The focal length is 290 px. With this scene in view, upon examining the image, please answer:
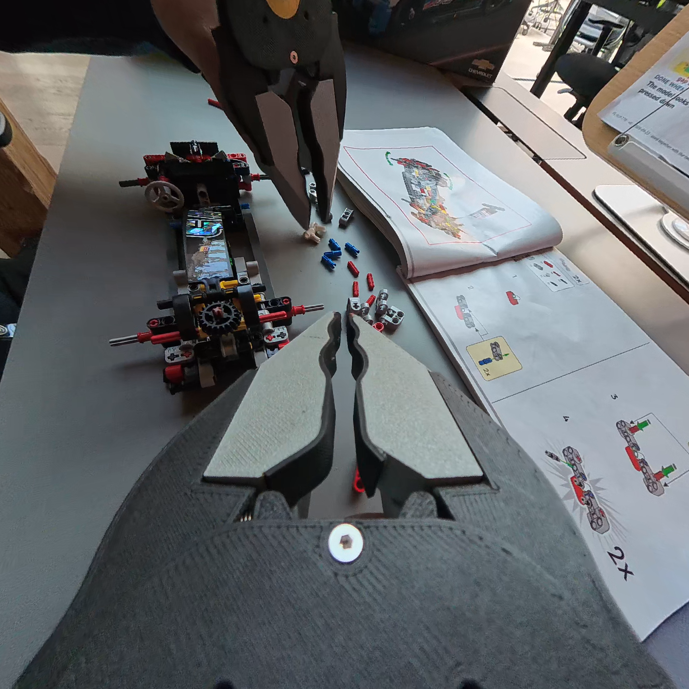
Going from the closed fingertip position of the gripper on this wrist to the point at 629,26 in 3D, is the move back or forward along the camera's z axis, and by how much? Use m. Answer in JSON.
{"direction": "forward", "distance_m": 1.402}

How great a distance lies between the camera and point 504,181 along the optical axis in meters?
0.377

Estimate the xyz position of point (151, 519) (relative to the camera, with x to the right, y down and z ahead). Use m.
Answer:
(-0.038, 0.034, 0.056)

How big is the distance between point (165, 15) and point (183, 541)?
0.290 m

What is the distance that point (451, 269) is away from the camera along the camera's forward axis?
0.266m

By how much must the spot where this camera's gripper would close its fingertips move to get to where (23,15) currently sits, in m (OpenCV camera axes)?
(-0.226, -0.218, 0.052)

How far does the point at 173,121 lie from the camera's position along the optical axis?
341 millimetres

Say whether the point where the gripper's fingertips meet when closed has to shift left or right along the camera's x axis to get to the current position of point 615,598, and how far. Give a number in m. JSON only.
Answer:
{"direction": "right", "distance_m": 0.146}

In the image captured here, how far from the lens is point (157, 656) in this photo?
0.038 meters

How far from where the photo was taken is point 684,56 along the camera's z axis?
284mm

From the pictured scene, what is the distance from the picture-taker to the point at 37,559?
5.20 inches

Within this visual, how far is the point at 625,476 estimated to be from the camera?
191 millimetres

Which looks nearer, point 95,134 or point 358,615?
point 358,615

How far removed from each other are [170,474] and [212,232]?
0.173 m

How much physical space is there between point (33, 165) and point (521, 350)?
128.7 centimetres

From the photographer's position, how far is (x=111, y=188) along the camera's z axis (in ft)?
0.877

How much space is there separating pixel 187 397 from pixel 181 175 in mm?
164

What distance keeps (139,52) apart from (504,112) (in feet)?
1.800

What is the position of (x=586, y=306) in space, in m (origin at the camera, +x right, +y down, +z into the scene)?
(0.227, -0.036, 0.271)

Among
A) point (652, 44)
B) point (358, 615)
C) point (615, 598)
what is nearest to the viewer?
point (358, 615)

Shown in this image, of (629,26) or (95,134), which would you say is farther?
(629,26)

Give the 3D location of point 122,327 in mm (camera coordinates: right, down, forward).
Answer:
(-151, -11, 197)

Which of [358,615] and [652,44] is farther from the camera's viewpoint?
[652,44]

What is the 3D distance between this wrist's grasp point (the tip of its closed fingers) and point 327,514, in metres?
0.106

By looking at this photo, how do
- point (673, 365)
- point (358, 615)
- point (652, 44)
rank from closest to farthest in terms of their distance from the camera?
point (358, 615) → point (673, 365) → point (652, 44)

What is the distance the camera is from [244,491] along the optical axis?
0.062 meters

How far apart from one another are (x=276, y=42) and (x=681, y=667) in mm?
404
